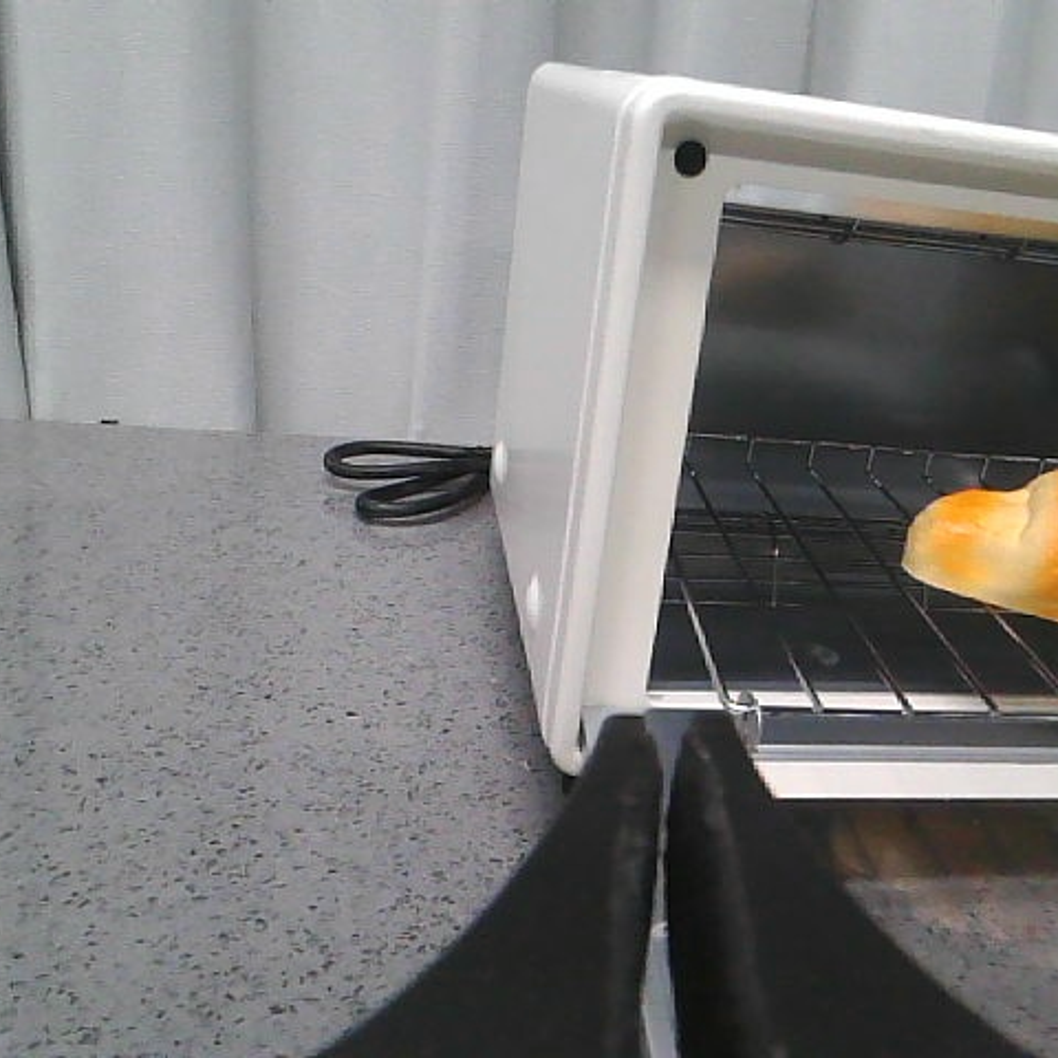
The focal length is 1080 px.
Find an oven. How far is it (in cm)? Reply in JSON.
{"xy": [805, 318], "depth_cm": 51.2}
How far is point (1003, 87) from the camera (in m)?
0.628
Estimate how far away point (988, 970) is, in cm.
28.2
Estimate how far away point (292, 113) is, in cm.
54.7
